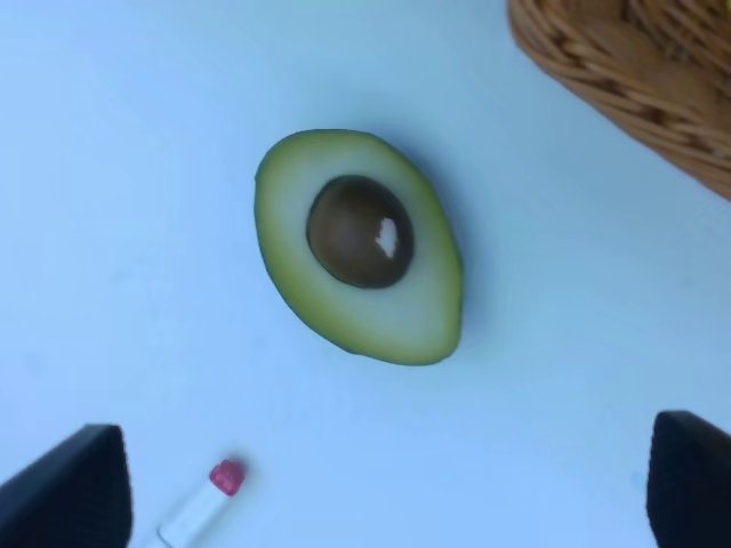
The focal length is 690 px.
- in the image, relative to the orange-tan basket seen at x=660, y=94, is the green fruit seen at x=361, y=254 left or right? Format: JSON
- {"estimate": "left"}
- To place the orange-tan basket seen at x=660, y=94 at the green fruit seen at x=361, y=254, would a person move it down or up in the picture? Format: JSON
- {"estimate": "down"}
